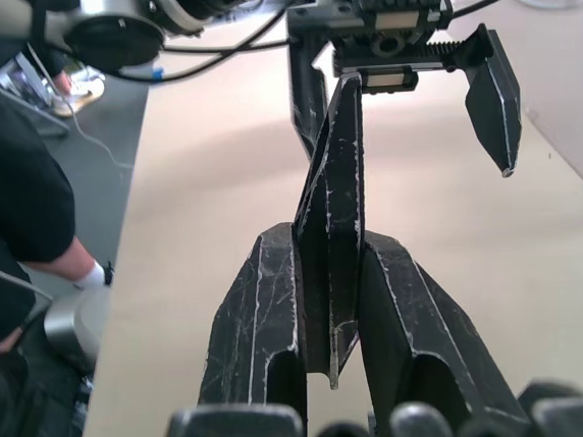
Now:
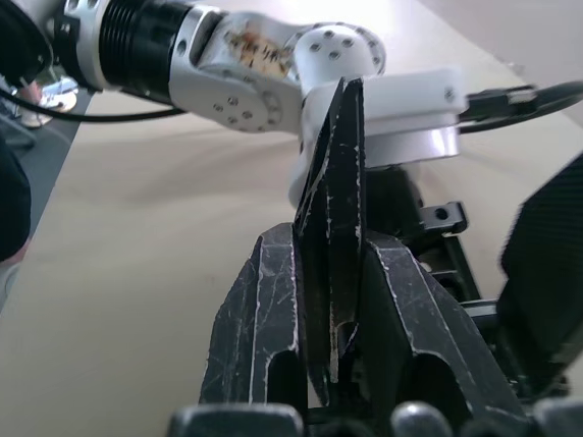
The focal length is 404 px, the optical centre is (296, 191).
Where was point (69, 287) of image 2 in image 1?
[149, 345]
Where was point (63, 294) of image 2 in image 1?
[145, 352]
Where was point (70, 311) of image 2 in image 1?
[153, 367]
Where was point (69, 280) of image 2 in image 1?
[148, 338]
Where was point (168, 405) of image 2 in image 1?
out of view
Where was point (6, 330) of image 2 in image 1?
[106, 383]
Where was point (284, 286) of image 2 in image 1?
on the gripper
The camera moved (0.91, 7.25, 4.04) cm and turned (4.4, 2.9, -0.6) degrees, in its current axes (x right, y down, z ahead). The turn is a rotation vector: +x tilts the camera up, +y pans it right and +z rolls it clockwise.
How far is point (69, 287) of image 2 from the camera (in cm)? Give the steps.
Match in image 1: (149, 345)
Lens distortion: small
With the camera's turn undone = (149, 345) rotated by (-4.4, -2.9, 0.6) degrees = (118, 384)
Parallax in y = 384 - 287 = 97 px
Pixels from centre = 384 - 191 = 193 px
Depth = (focal length · move down - pixels from centre · move ahead) / parallax = (404 · 7.25 - 193 · 4.04) / 97 = (2929 - 779.72) / 97 = 2149.28 / 97 = 22.2 cm
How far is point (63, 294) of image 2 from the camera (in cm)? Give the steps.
Match in image 1: (145, 352)
Lens distortion: small
With the camera's turn undone = (145, 352) rotated by (-4.4, -2.9, 0.6) degrees = (113, 391)
Parallax in y = 391 - 294 = 97 px
Pixels from centre = 391 - 191 = 200 px
Depth = (focal length · move down - pixels from centre · move ahead) / parallax = (404 · 7.25 - 200 · 4.04) / 97 = (2929 - 808) / 97 = 2121 / 97 = 21.9 cm
